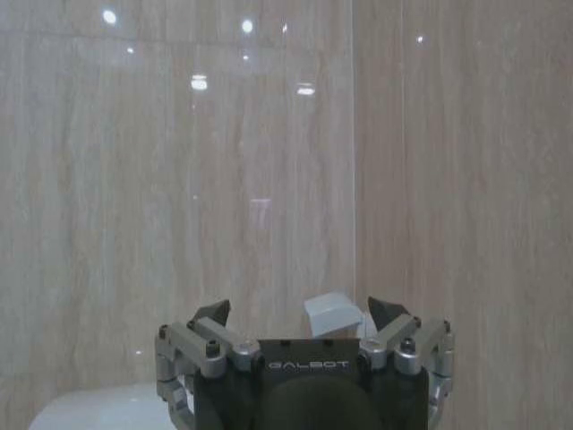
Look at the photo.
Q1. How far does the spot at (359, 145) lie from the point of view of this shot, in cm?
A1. Approximately 71.4 centimetres.

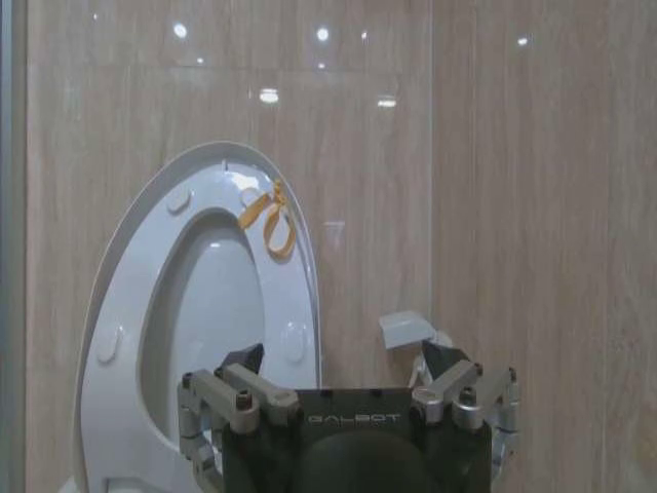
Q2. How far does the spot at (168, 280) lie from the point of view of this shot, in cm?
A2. Approximately 56.5 centimetres.

